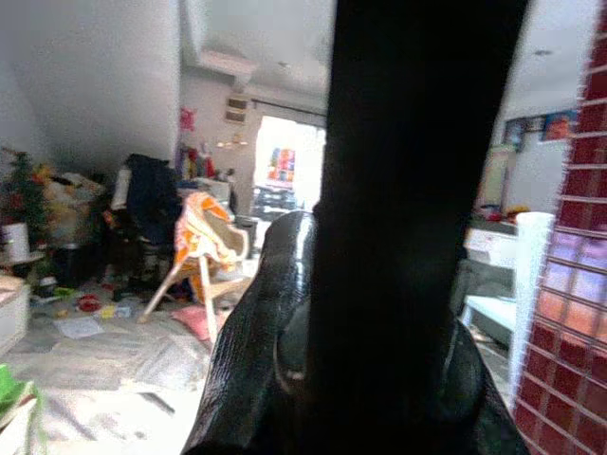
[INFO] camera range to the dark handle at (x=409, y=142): 0.054 m
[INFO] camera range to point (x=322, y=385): 0.062 m
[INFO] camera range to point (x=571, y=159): 0.673 m
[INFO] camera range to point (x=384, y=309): 0.058 m
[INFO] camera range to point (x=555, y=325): 0.591 m
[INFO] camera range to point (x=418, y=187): 0.055 m
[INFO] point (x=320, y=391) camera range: 0.062 m
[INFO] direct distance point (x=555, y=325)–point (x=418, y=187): 0.670 m
